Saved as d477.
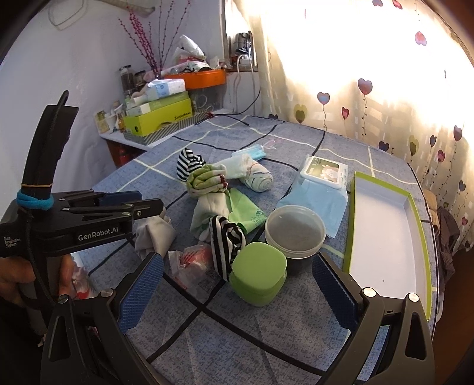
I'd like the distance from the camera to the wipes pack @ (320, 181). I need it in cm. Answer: About 23.0 cm.
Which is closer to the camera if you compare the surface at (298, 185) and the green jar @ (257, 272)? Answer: The green jar @ (257, 272).
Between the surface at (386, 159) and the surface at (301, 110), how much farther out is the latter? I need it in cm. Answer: About 16.9 cm.
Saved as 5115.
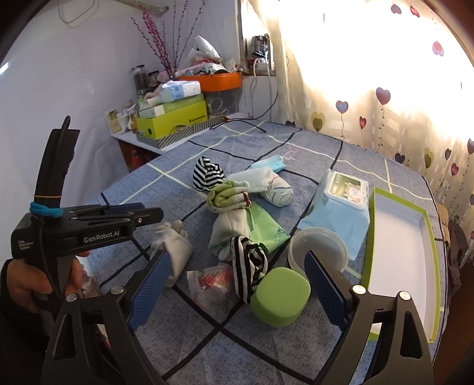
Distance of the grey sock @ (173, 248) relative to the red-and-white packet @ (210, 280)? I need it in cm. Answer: About 6.4 cm.
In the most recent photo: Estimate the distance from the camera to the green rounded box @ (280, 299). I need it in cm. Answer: About 14.4 cm.
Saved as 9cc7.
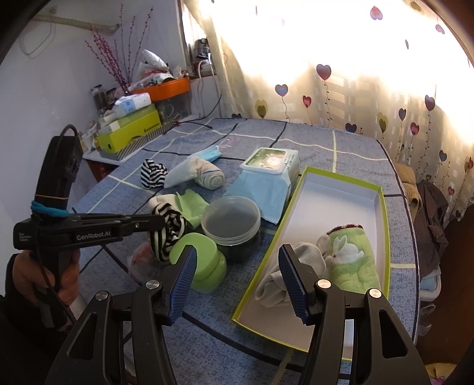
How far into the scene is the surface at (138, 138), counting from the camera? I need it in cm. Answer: About 66.0 cm.
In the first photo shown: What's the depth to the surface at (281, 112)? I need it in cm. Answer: About 64.5 cm.
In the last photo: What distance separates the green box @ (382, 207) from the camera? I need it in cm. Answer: About 22.6 cm.
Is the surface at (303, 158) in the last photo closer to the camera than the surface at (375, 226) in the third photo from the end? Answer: No.
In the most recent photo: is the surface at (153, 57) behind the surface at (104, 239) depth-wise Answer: Yes.
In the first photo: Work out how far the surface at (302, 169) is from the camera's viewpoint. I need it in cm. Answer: About 26.0 cm.
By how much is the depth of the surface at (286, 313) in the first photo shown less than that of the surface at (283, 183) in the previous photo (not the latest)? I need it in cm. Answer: 12.8 cm.
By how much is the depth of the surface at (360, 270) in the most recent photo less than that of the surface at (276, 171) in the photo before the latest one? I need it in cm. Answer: 21.9 cm.
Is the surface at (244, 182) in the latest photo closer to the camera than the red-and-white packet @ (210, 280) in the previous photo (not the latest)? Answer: No.
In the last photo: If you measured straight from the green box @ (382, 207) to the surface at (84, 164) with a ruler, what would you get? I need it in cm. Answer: About 145.0 cm.
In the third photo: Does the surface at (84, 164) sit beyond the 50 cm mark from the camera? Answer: Yes.
